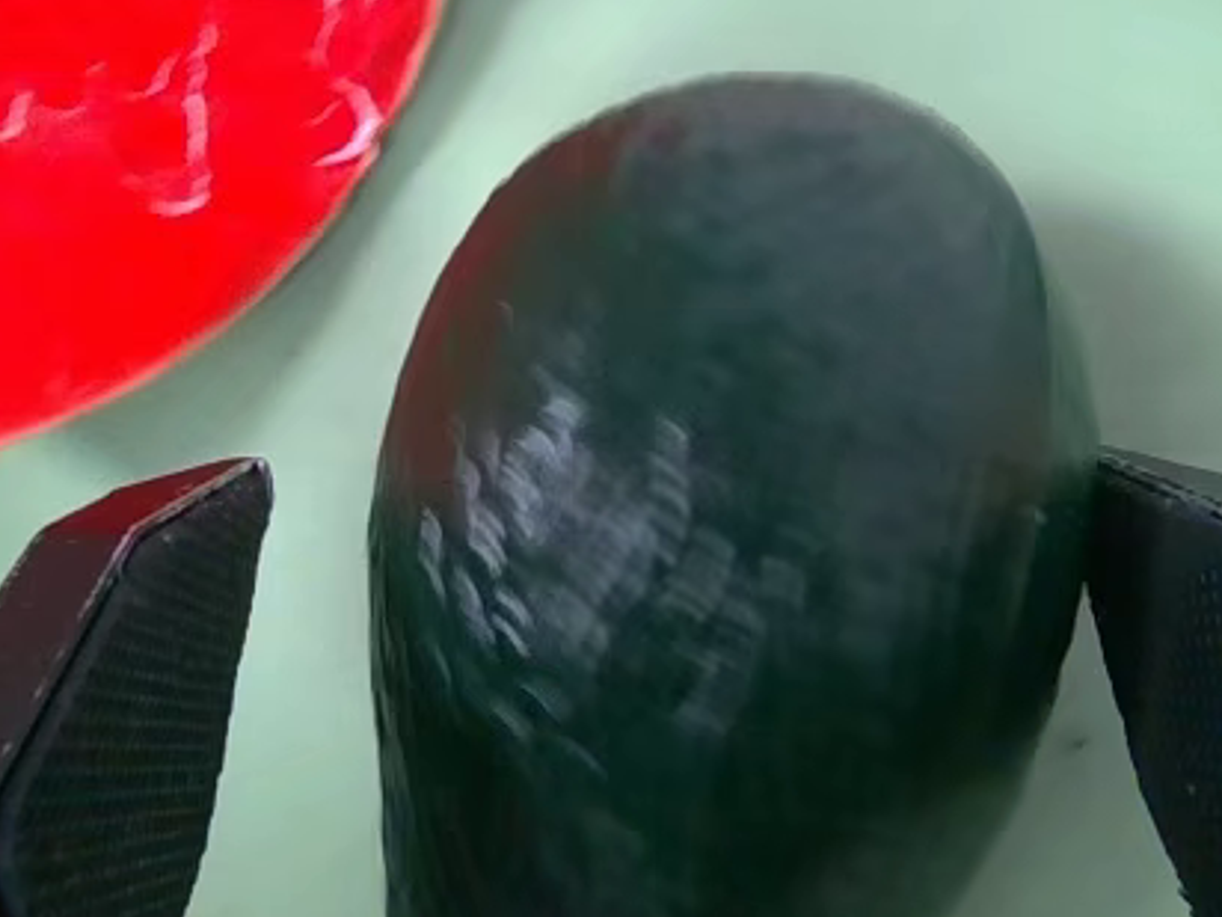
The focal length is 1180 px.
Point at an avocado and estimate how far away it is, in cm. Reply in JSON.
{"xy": [728, 514], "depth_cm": 7.7}
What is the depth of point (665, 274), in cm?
8.2
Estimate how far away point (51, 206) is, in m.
0.12
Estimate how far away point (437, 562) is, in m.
0.08
